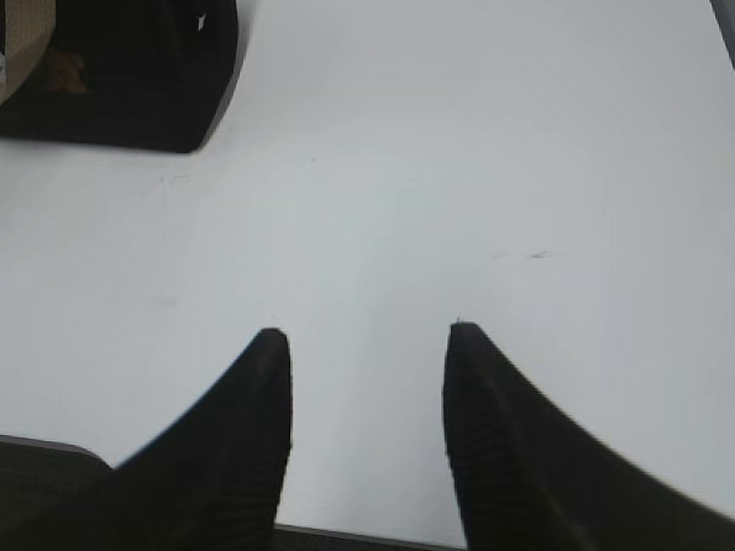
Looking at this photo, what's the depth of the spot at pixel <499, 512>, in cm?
8.5 cm
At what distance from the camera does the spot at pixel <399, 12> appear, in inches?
20.7 in
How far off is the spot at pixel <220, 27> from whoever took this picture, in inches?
17.7 in
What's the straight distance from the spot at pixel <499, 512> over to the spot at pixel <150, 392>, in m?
0.302 m
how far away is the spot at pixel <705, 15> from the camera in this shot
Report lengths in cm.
54.2 cm
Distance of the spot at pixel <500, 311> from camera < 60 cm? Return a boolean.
true
